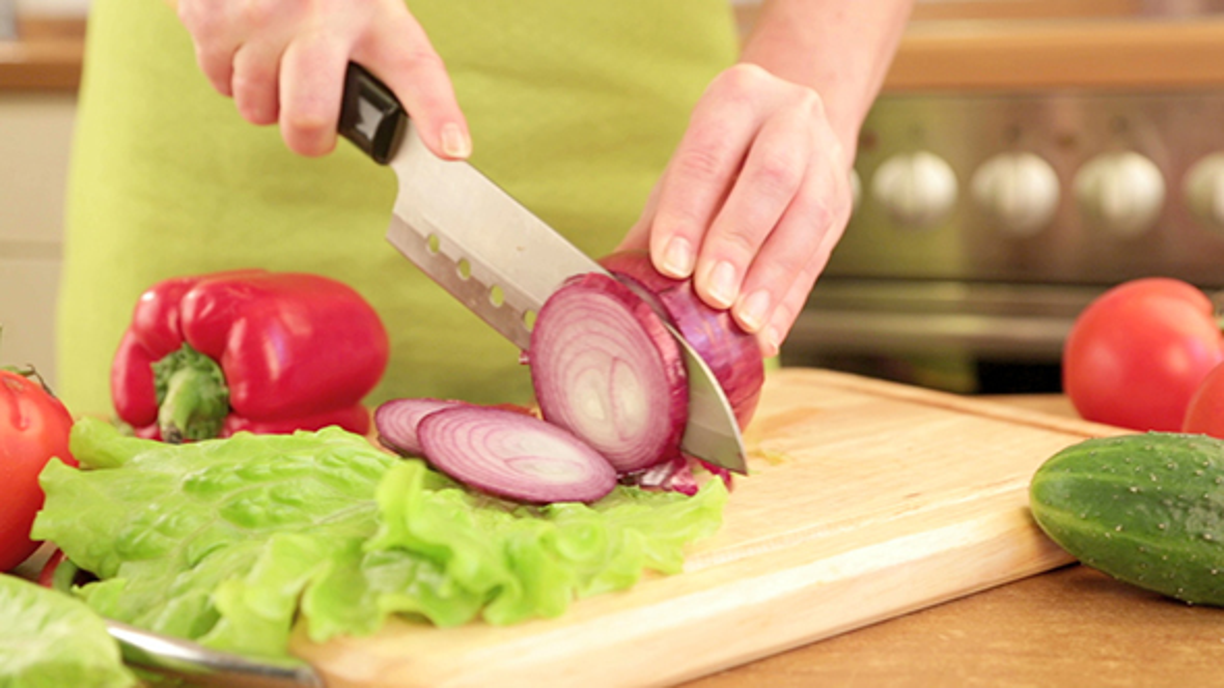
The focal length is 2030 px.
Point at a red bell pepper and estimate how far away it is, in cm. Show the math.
Location: (247, 357)
Opposite edges: (113, 367), (388, 345)
Span in pixels = √((388 − 113)² + (367 − 345)²) = 276 px
Real span ≈ 11.5 cm
Distance from the camera = focal length × real span / span in pixels = 2030 × 11.5 / 276 = 84.6 cm
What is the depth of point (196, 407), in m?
0.825
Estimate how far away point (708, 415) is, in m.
0.711
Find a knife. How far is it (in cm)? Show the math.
Location: (496, 247)
Opposite edges: (343, 115), (745, 467)
Span in pixels = √((745 − 343)² + (467 − 115)²) = 534 px
Real span ≈ 20.2 cm
Distance from the camera = focal length × real span / span in pixels = 2030 × 20.2 / 534 = 76.8 cm
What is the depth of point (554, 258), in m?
0.752
